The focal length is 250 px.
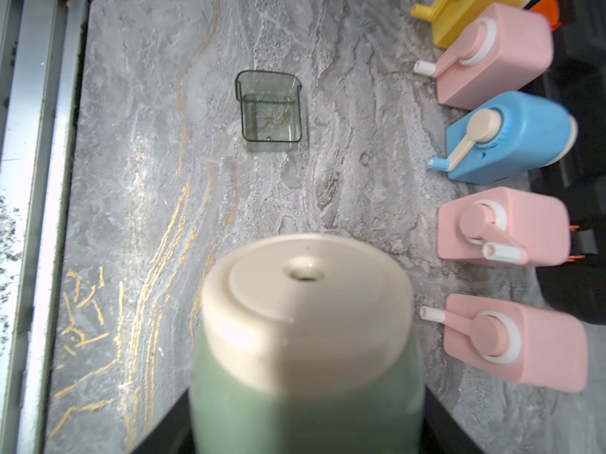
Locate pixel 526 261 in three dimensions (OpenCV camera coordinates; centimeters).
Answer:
(16.9, 2.4, 18.9)

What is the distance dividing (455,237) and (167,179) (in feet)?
0.86

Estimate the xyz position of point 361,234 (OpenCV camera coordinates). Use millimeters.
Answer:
(56, 7, 244)

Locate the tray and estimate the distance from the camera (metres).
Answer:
(270, 112), 0.237 metres

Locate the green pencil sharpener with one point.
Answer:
[305, 334]

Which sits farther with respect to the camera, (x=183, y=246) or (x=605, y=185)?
(x=605, y=185)

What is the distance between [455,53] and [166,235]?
1.030ft

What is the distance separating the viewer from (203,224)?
0.695 ft

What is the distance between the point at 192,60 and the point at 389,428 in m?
0.27

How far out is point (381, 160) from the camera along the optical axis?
0.26 m

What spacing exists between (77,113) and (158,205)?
0.298 feet

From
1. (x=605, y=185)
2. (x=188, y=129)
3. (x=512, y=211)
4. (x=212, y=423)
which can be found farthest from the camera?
(x=605, y=185)

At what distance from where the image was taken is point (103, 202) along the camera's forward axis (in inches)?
7.76

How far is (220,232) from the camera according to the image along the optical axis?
0.21 meters

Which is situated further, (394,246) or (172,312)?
(394,246)

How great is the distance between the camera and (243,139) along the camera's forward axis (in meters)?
0.23

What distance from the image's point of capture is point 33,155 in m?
0.19

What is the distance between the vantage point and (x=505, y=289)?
277 millimetres

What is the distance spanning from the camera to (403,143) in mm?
269
